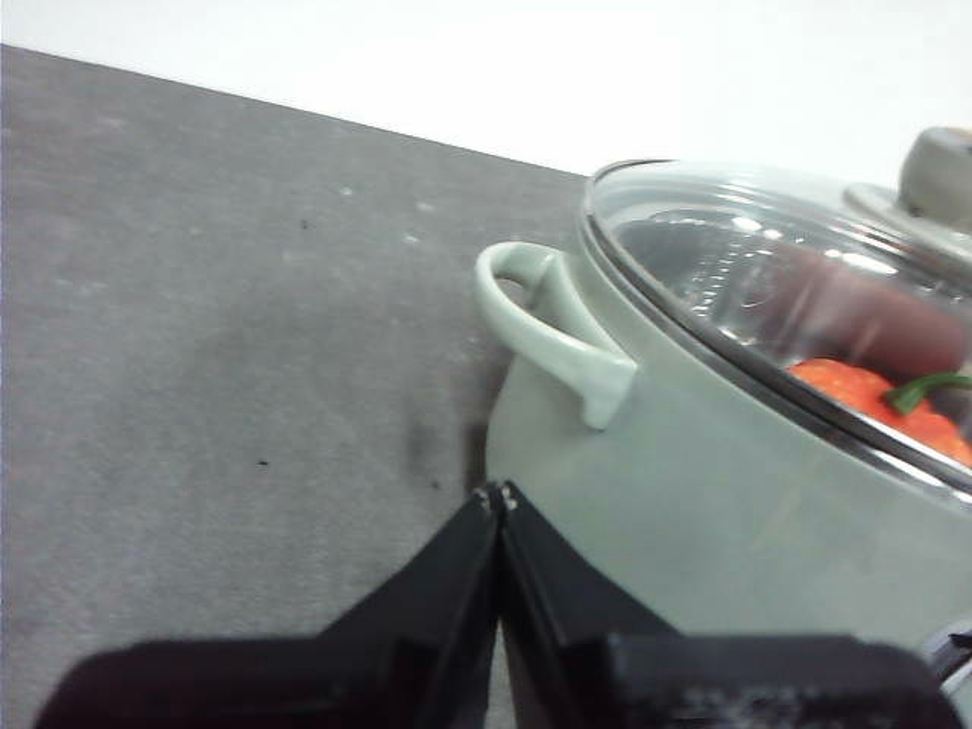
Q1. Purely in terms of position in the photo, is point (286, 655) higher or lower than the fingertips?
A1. Lower

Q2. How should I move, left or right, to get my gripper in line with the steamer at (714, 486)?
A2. right

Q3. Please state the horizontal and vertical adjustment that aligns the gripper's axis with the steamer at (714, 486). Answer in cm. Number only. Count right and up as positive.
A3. (5.6, -2.0)

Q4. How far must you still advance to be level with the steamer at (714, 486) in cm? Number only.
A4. 4.2

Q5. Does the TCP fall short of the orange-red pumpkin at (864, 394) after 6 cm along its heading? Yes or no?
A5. Yes

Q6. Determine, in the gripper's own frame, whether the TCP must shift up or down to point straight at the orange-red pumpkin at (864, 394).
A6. down

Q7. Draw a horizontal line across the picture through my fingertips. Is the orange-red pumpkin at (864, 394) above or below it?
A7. Above

